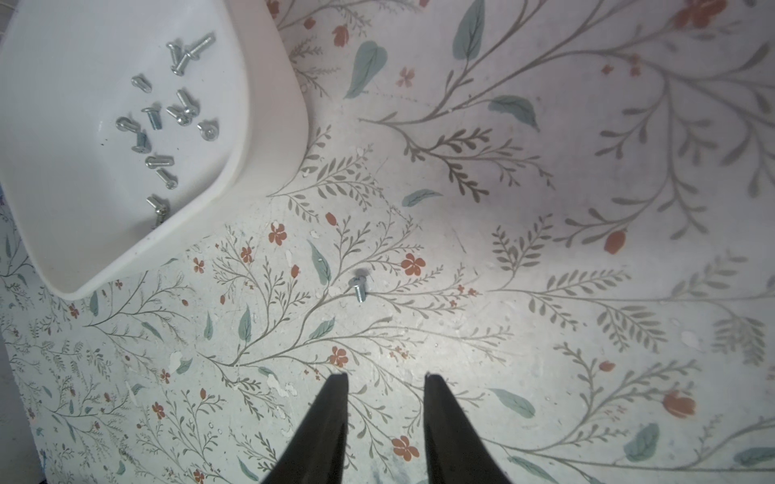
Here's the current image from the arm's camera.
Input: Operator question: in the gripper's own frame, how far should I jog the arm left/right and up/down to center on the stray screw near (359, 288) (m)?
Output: Left by 0.018 metres / down by 0.021 metres
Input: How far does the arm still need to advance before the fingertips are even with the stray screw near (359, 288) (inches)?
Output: 3.3 inches
